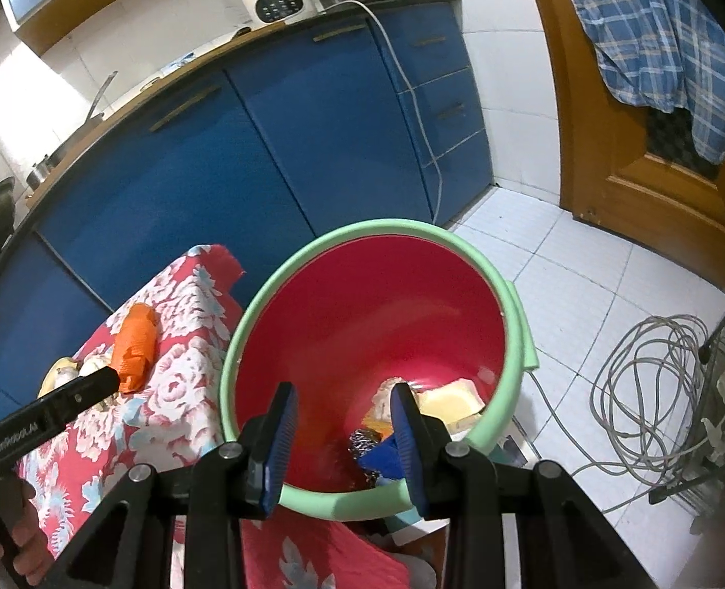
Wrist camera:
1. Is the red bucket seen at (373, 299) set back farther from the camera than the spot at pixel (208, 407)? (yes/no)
Yes
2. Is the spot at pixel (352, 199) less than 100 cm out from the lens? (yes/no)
Yes
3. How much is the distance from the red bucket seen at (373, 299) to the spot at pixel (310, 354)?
9.6 cm
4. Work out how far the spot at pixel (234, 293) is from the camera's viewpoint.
66.6 cm
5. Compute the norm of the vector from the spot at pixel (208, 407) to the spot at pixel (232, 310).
20.0 cm
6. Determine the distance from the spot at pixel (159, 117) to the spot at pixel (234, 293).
41.8 cm
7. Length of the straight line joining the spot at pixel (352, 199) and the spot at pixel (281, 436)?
73.2 cm
